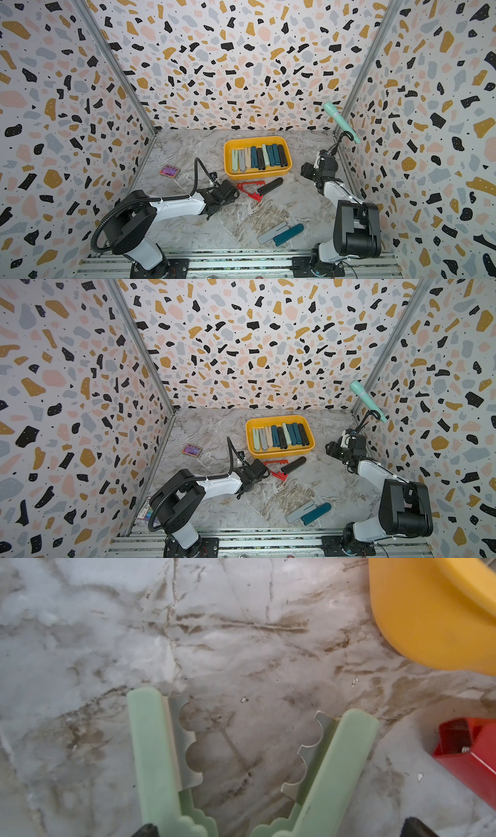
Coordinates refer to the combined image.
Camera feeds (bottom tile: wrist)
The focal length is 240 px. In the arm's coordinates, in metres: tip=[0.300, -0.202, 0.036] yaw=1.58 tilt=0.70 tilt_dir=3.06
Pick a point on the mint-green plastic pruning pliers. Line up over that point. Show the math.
Mint-green plastic pruning pliers: pixel (330, 769)
Where the gripper would land: (275, 832)
Error right in the picture ≈ 0.023 m
Error up in the picture ≈ 0.024 m
Picture right, in the arm's axes = (cos(yaw), sin(yaw)) = (cos(1.58), sin(1.58)) = (-0.009, 1.000)
Picture up, in the arm's axes = (-sin(yaw), cos(yaw)) = (-1.000, -0.009)
Move = error right · picture right + error up · picture up = 0.023 · (-0.009, 1.000) + 0.024 · (-1.000, -0.009) = (-0.024, 0.023) m
Target = tip + move = (0.300, -0.202) + (-0.024, 0.023) = (0.276, -0.179) m
Length of the move = √((-0.024)² + 0.023²) = 0.033 m
Lined up before moving (within 0.02 m)? 0.033 ≥ 0.02, so no
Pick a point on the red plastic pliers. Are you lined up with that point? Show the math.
Red plastic pliers: pixel (484, 751)
Where the gripper would land: (275, 832)
Error right in the picture ≈ 0.093 m
Error up in the picture ≈ 0.030 m
Picture right, in the arm's axes = (cos(yaw), sin(yaw)) = (cos(1.58), sin(1.58)) = (-0.009, 1.000)
Picture up, in the arm's axes = (-sin(yaw), cos(yaw)) = (-1.000, -0.009)
Move = error right · picture right + error up · picture up = 0.093 · (-0.009, 1.000) + 0.030 · (-1.000, -0.009) = (-0.031, 0.093) m
Target = tip + move = (0.300, -0.202) + (-0.031, 0.093) = (0.269, -0.109) m
Length of the move = √((-0.031)² + 0.093²) = 0.098 m
Lined up (within 0.02 m)? 0.098 ≥ 0.02, so no
